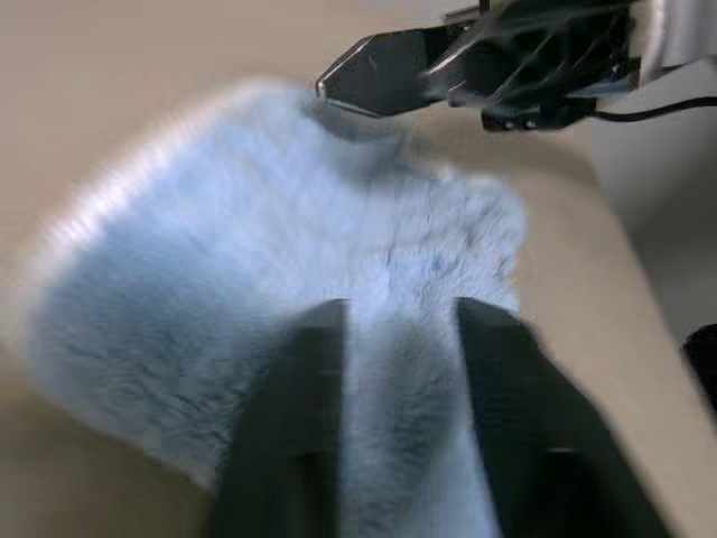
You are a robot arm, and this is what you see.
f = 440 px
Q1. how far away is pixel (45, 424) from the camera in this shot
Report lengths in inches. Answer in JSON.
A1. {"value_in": 3.6}

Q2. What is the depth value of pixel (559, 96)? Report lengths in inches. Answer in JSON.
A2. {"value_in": 5.7}

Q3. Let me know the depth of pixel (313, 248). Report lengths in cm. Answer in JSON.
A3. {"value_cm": 12.9}

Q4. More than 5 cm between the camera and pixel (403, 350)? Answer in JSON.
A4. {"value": true}

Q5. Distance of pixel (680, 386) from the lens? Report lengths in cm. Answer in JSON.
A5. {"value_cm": 17.9}

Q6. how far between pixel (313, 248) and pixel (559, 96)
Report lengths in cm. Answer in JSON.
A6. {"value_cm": 9.6}

